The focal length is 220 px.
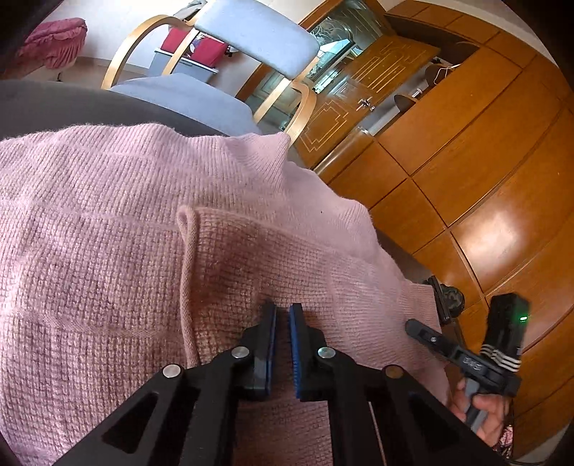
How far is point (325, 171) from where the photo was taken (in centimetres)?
164.7

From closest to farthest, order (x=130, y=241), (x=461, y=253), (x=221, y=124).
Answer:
(x=130, y=241) < (x=221, y=124) < (x=461, y=253)

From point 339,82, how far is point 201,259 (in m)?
2.848

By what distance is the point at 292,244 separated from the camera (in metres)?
0.147

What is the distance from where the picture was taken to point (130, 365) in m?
0.062

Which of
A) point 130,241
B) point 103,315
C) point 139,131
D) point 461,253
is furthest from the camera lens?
point 461,253

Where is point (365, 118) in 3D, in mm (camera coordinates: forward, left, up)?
(1768, -804, 1286)

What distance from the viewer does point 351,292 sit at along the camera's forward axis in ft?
0.533

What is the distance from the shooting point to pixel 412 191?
1.095m

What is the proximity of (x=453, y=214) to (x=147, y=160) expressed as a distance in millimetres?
1269

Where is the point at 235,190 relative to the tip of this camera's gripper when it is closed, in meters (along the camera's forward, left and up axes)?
(0.025, 0.035, 0.079)

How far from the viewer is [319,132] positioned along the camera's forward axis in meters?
2.092

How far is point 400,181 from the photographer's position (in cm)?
115.6

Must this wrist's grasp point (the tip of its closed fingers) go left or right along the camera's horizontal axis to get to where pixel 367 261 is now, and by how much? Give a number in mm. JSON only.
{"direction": "right", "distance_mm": 90}

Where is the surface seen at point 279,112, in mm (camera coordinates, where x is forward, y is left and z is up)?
(2604, 57, 1896)

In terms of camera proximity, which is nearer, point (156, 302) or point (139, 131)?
point (156, 302)

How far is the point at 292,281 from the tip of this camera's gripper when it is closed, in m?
0.017

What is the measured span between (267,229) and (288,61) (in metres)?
0.819

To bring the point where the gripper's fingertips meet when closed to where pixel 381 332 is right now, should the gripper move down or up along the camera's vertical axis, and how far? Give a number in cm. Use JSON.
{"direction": "down", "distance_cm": 3.2}

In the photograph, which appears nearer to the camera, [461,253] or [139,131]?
[139,131]

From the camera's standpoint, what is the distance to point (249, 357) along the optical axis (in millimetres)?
74

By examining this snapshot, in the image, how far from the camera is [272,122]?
2.527 m

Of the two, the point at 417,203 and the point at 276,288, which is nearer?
the point at 276,288

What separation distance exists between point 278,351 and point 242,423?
42 mm

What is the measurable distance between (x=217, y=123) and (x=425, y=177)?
115.9cm

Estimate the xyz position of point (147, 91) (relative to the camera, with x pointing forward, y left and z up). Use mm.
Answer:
(313, 290, 339)
